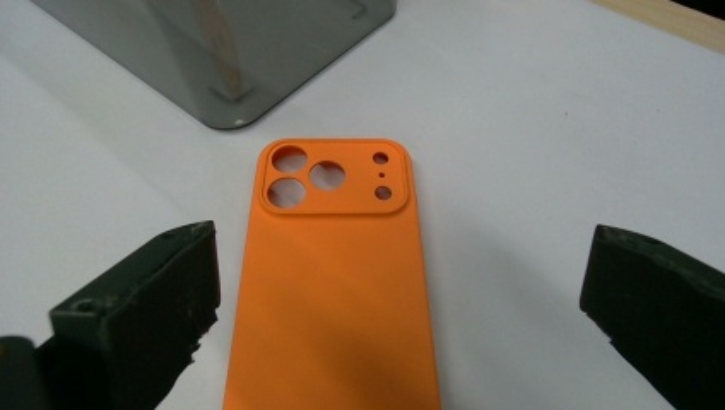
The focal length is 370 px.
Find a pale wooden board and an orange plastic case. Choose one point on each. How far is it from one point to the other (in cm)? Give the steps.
Pale wooden board: pixel (686, 24), depth ≈ 29.5 cm
Orange plastic case: pixel (334, 342), depth ≈ 13.8 cm
Gap across the image ≈ 33.2 cm
Depth gap = 29.5 - 13.8 = 15.7 cm
Total distance = √(gap across the image² + depth gap²) = √(33.2² + 15.7²) = 36.7 cm
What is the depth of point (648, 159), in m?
0.203
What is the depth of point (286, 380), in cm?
13.1
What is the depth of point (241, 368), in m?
0.132
